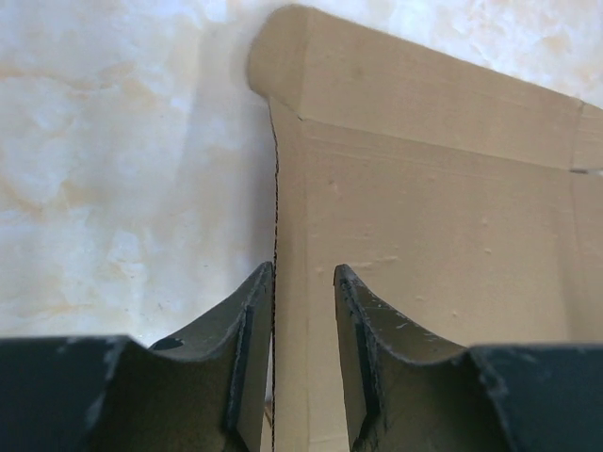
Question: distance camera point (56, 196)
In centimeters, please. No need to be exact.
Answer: Looks like 17 cm.

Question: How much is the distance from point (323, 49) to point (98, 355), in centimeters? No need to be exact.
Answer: My estimate is 21 cm.

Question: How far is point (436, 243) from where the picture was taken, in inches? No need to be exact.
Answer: Close to 10 in.

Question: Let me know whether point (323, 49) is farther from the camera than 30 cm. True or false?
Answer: False.

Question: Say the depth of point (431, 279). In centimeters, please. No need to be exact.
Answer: Close to 26 cm.

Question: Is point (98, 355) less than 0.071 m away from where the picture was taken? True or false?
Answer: True.

